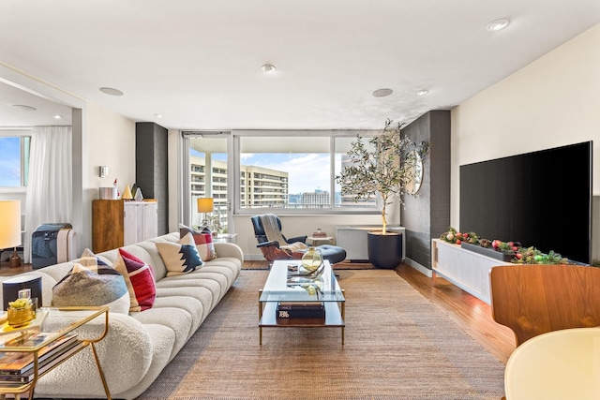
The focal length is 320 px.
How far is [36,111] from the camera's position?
4.83 meters

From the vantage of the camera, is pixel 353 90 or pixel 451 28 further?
pixel 353 90

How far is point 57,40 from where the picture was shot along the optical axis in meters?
2.62

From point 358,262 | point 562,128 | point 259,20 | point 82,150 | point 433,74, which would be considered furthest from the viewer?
point 358,262

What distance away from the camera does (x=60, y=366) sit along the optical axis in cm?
167

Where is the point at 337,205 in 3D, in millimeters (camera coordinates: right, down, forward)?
(728, 111, 6258)

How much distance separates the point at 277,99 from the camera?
4145mm

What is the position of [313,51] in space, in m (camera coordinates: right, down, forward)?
(0.12, -1.31, 2.81)

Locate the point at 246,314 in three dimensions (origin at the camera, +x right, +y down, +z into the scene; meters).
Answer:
(-0.53, 1.12, 3.11)

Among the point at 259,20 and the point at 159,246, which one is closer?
the point at 259,20

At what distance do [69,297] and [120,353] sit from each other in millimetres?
438

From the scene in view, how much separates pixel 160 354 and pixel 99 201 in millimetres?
3328

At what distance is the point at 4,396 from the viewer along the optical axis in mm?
1320

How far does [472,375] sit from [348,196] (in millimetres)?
4339

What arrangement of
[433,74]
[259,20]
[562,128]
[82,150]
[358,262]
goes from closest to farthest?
1. [259,20]
2. [562,128]
3. [433,74]
4. [82,150]
5. [358,262]

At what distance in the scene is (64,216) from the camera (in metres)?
5.66

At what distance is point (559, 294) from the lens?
4.52 feet

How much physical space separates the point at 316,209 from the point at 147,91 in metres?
3.56

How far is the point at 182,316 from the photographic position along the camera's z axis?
217 centimetres

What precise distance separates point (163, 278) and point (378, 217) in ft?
13.5

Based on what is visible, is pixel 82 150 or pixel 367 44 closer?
pixel 367 44

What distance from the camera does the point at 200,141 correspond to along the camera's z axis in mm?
6340

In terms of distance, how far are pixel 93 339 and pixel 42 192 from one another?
537 centimetres
